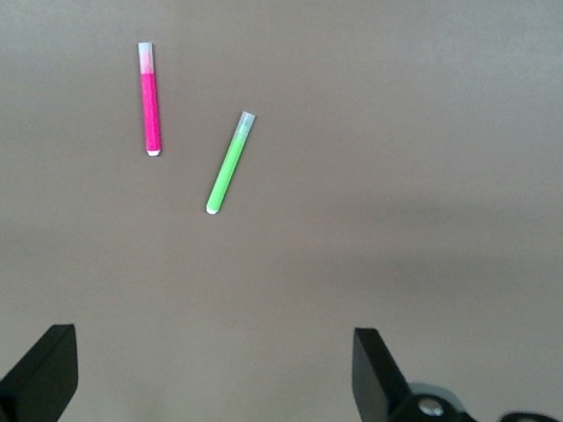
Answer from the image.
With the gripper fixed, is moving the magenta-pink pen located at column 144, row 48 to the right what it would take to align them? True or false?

true

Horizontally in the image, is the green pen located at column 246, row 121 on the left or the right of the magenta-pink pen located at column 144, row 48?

right

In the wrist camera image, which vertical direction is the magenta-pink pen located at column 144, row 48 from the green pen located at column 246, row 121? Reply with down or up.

up

